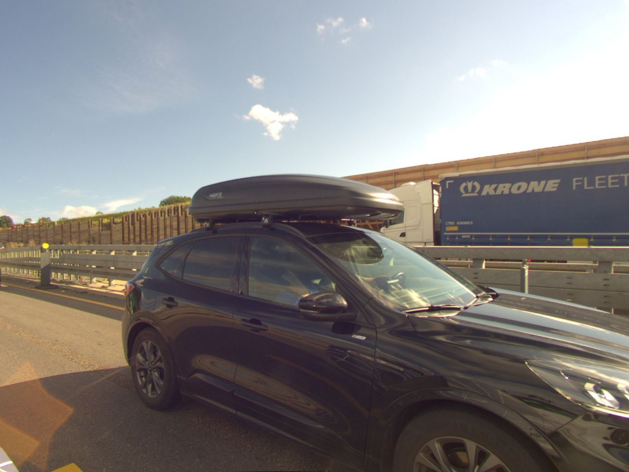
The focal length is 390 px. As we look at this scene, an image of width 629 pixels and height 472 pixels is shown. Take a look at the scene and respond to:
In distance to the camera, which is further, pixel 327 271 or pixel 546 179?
pixel 546 179

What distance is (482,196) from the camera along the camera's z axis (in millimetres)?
15223

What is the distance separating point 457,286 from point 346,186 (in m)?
22.5

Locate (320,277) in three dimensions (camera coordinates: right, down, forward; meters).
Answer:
(0.05, 0.39, 3.87)

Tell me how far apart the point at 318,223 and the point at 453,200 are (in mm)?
13164

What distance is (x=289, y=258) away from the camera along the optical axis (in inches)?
104

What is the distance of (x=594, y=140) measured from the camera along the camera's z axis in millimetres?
18111

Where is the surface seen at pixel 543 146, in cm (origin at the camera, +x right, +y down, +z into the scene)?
(1060, -403, 1917)

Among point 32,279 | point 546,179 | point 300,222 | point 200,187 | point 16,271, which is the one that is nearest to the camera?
point 300,222

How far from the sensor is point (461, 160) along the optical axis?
21.3m

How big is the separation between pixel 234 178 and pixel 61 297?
9343mm

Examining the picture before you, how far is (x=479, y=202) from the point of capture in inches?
602

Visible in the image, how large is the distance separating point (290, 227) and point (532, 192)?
1369 centimetres

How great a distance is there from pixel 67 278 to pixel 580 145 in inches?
883

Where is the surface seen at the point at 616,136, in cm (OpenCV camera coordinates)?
(1274, -409, 1769)

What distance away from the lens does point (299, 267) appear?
11.8 feet

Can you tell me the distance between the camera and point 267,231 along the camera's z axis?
288 centimetres

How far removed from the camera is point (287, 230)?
3.04 metres

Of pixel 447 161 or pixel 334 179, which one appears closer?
pixel 447 161

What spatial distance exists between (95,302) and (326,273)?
7.87 meters

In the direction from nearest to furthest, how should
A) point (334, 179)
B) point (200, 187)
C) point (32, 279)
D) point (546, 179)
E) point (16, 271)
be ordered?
point (200, 187)
point (546, 179)
point (32, 279)
point (16, 271)
point (334, 179)

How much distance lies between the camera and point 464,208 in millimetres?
15583

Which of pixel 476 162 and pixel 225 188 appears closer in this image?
pixel 225 188
